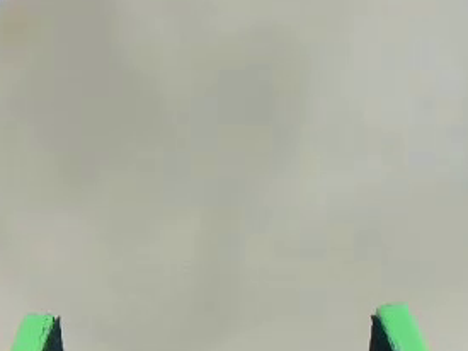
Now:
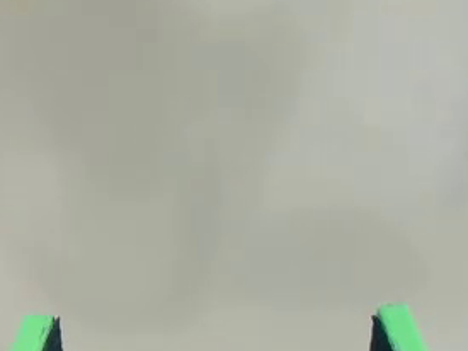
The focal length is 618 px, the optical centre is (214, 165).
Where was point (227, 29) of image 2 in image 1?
[229, 43]
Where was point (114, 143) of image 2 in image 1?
[130, 171]
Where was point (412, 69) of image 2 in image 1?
[420, 58]
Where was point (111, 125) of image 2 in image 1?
[125, 153]
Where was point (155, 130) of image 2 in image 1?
[170, 152]
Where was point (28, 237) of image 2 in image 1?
[54, 275]
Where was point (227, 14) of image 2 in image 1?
[228, 27]
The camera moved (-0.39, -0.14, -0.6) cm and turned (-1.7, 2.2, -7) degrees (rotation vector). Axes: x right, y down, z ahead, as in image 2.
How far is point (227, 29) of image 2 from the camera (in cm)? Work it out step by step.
In image 1: (229, 43)
Lens distortion: small
Corrected for the turn = (229, 43) rotated by (1.7, -2.2, 7) degrees = (221, 25)
Disparity in x = 221 - 227 = -6 px, too small to triangulate
Depth by eye ≈ 55.0 cm
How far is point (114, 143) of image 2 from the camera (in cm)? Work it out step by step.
In image 1: (130, 171)
Lens distortion: small
Corrected for the turn = (130, 171) rotated by (1.7, -2.2, 7) degrees = (107, 141)
Disparity in x = 107 - 114 = -7 px, too small to triangulate
Depth by eye ≈ 48.6 cm
